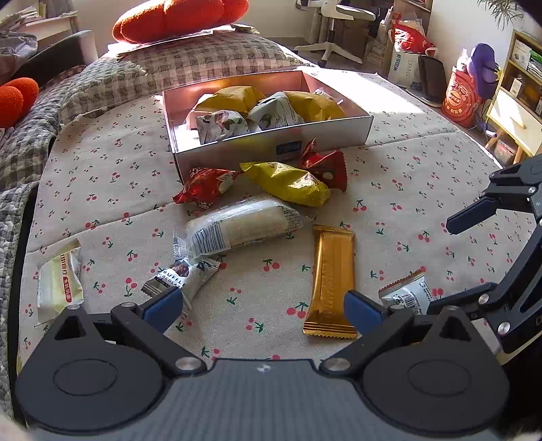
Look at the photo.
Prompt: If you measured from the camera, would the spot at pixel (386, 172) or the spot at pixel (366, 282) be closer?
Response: Between the spot at pixel (386, 172) and the spot at pixel (366, 282), the lens is nearest to the spot at pixel (366, 282).

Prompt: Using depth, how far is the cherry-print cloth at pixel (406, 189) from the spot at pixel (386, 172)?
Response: Measured point to point, the cherry-print cloth at pixel (406, 189) and the spot at pixel (386, 172) are 3.6 cm apart.

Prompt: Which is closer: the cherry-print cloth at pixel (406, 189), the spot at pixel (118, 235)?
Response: Checking the cherry-print cloth at pixel (406, 189) against the spot at pixel (118, 235), the one with less depth is the spot at pixel (118, 235).

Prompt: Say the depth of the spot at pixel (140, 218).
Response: The image puts the spot at pixel (140, 218) at a depth of 23.9 cm.

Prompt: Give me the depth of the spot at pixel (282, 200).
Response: The estimated depth of the spot at pixel (282, 200) from the camera is 22.9 cm.

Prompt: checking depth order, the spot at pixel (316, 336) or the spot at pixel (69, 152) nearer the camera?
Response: Of the spot at pixel (316, 336) and the spot at pixel (69, 152), the camera is closer to the spot at pixel (316, 336).

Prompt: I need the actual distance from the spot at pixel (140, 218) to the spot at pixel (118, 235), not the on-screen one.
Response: The direct distance between the spot at pixel (140, 218) and the spot at pixel (118, 235) works out to 2.9 cm.

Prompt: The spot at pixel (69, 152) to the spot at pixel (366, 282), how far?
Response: From the spot at pixel (69, 152) to the spot at pixel (366, 282) it is 46.1 cm.

